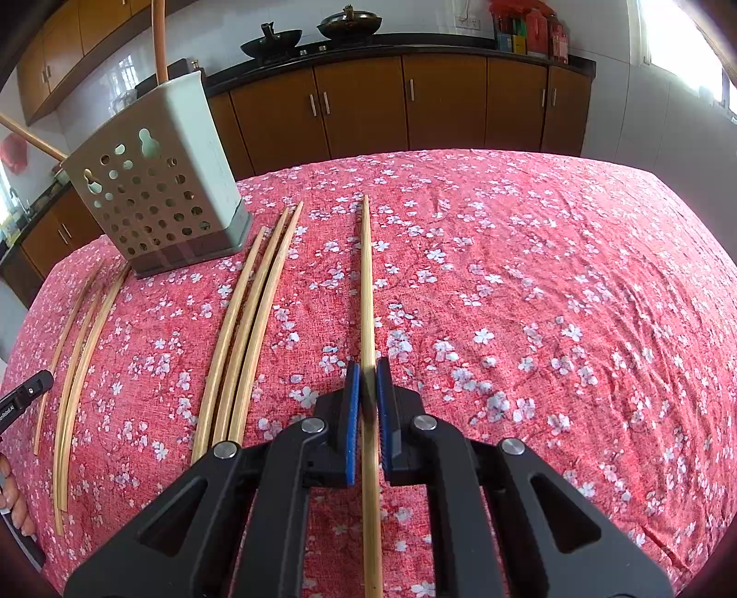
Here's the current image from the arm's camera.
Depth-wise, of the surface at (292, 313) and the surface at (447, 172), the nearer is the surface at (292, 313).
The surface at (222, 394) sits 0.13 metres from the camera.
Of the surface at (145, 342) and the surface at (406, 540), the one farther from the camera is the surface at (145, 342).
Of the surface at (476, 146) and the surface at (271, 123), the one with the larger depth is the surface at (476, 146).
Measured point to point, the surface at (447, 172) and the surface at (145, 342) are 0.30 metres apart.
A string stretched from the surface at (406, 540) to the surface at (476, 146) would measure 1.56 metres.
